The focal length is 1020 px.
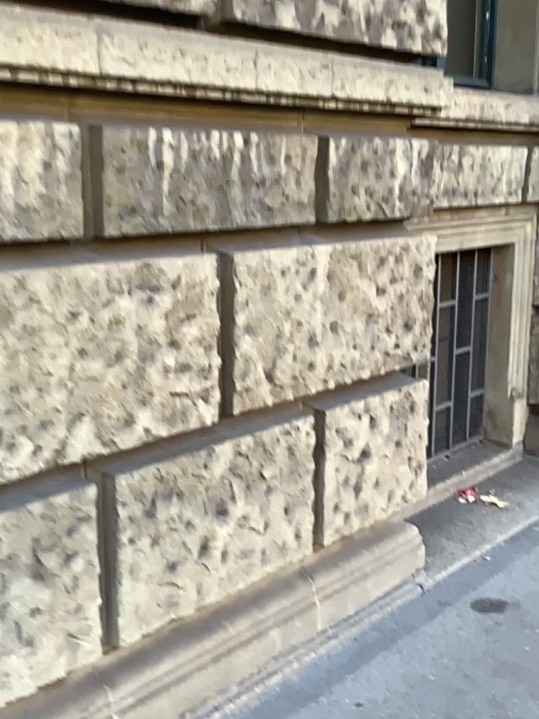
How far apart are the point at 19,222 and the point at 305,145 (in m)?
1.07

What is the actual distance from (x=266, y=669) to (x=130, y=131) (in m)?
1.60

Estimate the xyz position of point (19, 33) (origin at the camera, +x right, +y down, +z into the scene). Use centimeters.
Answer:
(-50, -65, 205)

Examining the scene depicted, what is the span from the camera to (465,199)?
4.04m

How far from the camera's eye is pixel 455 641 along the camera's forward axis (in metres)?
3.27

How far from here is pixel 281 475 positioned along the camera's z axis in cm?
302

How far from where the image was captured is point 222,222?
269cm

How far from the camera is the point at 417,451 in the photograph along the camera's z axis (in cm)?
354

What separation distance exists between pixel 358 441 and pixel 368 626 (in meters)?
0.61

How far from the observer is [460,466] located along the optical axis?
4.73 m

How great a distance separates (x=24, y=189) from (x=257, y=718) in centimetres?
156

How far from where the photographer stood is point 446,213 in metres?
3.87

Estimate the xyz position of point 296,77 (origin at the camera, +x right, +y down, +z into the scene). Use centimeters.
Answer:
(7, -77, 281)

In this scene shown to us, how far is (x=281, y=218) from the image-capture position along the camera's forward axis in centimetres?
288

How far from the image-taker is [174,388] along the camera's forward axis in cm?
262

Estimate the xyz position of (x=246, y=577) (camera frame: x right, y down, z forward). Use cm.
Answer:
(-7, 63, 296)
